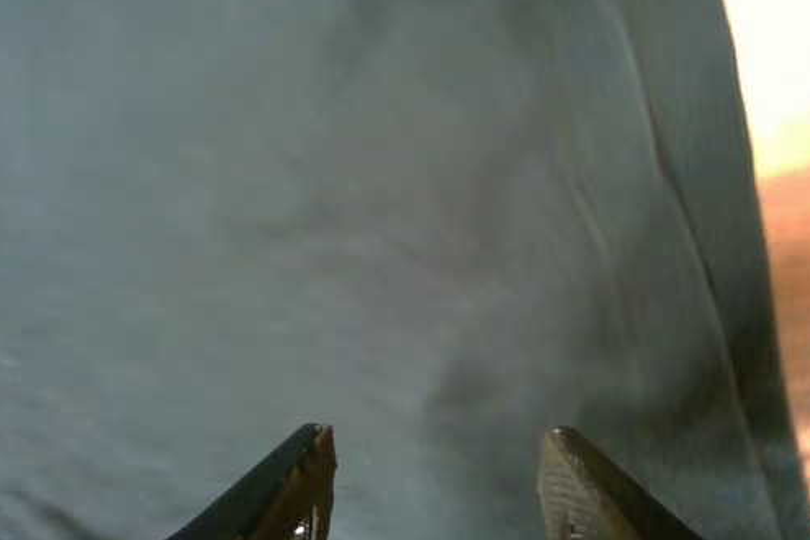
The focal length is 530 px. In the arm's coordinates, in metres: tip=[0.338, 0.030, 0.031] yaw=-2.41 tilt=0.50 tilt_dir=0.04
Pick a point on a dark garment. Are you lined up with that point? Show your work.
Dark garment: pixel (344, 197)
Where the gripper would land: (501, 381)
Error right in the image ~ -0.046 m
Error up in the image ~ 0.045 m
Image right, in the arm's axes = (cos(yaw), sin(yaw)) = (cos(-2.41), sin(-2.41)) = (-0.744, -0.668)
Image up, in the arm's axes = (-sin(yaw), cos(yaw)) = (0.668, -0.744)
Move = error right * image right + error up * image up = -0.046 * (-0.744, -0.668) + 0.045 * (0.668, -0.744) = (0.064, -0.003) m
New position = tip + move = (0.338, 0.030) + (0.064, -0.003) = (0.402, 0.027) m
Distance to move = sqrt(0.064**2 + (-0.003)**2) = 0.064 m
Lined up (within 0.02 m)? 0.064 >= 0.02, so no
